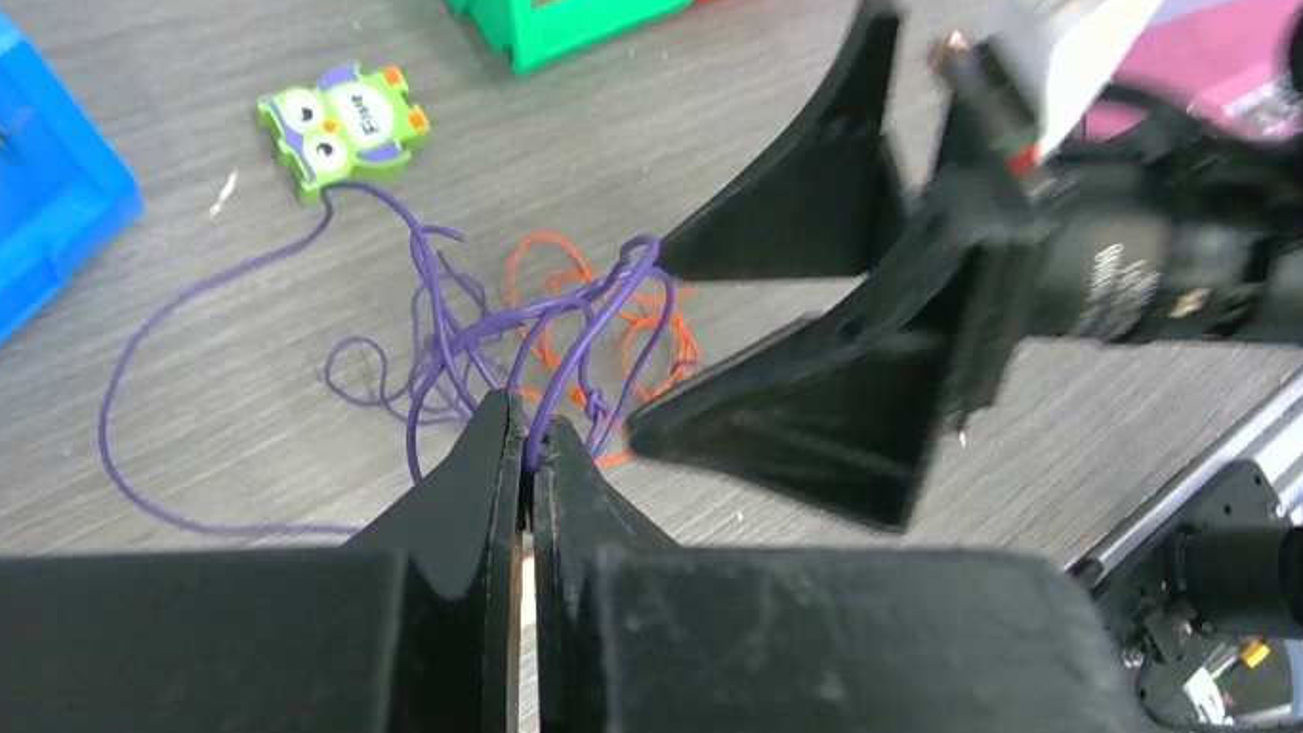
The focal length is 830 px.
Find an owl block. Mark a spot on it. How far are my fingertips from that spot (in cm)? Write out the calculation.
Where the fingertips would meet: pixel (527, 423), depth ≈ 14.9 cm
Owl block: pixel (346, 126), depth ≈ 38.1 cm
Ahead = object depth - fingertip depth = 38.1 - 14.9 = 23.2 cm
Right of the fingertips ≈ -8.9 cm
Down from the fingertips ≈ -10.8 cm
Straight-line distance = sqrt(ahead^2 + right^2 + down^2) = sqrt(23.2^2 + (-8.9)^2 + (-10.8)^2) = 27.1 cm
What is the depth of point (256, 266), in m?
0.370
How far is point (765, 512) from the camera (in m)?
0.424
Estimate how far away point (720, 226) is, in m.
0.296
